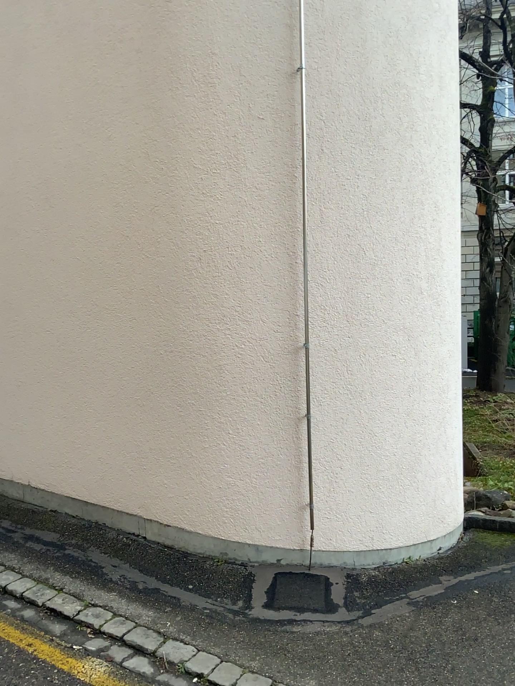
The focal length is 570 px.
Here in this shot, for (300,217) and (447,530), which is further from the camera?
(447,530)

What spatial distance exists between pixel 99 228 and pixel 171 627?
2316mm

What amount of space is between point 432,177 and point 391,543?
2.29 m

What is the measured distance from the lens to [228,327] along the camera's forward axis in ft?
10.7

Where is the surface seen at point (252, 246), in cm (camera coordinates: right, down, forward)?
(-2, -50, 320)

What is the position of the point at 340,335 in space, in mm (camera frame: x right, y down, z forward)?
(480, -3, 3248)

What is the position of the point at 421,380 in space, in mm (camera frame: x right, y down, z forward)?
(1029, 282, 3566)

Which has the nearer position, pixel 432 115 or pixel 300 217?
pixel 300 217

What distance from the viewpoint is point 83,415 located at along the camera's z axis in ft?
12.4

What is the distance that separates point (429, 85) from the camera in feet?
11.6

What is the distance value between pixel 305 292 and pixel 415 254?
0.81m

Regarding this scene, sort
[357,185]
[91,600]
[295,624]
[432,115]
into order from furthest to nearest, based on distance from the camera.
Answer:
[432,115] > [357,185] > [91,600] > [295,624]

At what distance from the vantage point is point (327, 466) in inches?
129

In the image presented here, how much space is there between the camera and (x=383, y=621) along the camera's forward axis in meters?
2.79

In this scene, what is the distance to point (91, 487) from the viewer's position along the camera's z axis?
12.5 feet

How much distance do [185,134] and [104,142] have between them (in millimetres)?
593

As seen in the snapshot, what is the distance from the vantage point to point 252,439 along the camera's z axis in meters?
3.28

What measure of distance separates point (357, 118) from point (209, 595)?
274cm

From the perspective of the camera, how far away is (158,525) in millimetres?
3547

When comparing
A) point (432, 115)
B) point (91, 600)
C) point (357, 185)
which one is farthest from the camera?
point (432, 115)

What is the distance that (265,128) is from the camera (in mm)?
3141

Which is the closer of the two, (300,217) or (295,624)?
(295,624)

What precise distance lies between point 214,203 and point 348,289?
902mm
